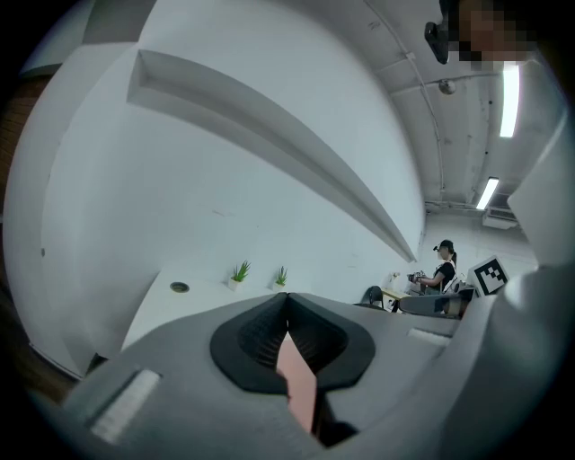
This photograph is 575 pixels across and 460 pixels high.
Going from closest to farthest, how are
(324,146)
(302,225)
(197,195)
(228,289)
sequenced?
1. (197,195)
2. (228,289)
3. (324,146)
4. (302,225)

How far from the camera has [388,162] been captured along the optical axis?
968 millimetres

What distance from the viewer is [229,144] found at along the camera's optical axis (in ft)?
1.599

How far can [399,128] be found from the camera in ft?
3.923

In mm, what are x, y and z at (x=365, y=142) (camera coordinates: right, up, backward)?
(506, 561, -728)

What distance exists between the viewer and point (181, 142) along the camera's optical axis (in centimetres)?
38.7

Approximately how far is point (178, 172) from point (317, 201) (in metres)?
0.693

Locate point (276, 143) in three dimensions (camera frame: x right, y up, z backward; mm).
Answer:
(-55, 414, -596)

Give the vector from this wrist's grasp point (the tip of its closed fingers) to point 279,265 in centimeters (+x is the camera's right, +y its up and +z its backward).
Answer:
(-4.8, -14.0, -57.8)

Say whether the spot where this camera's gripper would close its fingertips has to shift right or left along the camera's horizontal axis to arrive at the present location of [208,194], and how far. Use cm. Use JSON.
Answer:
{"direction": "left", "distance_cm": 31.4}

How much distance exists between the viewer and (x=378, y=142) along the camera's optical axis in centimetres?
84.3

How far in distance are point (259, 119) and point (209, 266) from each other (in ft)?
2.229

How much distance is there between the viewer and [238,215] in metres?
0.550

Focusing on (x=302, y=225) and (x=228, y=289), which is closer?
(x=228, y=289)

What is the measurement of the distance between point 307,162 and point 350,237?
66.0 centimetres

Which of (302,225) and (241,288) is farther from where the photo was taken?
(302,225)

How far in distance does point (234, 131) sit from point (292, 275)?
77.0 cm

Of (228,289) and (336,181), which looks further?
(336,181)

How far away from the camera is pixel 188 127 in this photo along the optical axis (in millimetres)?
388

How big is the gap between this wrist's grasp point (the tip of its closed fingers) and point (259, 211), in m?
0.521

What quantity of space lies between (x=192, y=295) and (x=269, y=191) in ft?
1.702

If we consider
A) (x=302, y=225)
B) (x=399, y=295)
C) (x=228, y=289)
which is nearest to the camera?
(x=228, y=289)

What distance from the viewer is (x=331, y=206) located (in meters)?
0.848

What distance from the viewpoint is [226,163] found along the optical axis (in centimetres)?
49.6

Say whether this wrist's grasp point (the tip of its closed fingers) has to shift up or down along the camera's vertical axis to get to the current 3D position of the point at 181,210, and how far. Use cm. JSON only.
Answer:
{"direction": "up", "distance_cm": 11.9}

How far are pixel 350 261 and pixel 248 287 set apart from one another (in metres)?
0.851

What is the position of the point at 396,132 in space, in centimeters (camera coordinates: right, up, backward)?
(126.1, 111.0, -111.9)
